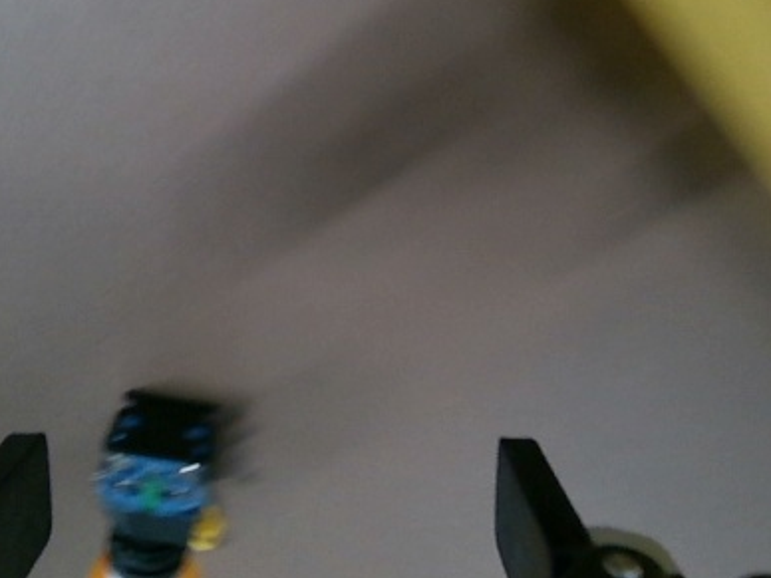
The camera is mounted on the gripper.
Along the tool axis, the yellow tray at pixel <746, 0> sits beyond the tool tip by 1.7 inches.
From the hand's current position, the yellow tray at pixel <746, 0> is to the right.
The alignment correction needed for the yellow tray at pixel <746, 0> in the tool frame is 4.6 inches right and 4.0 inches up.
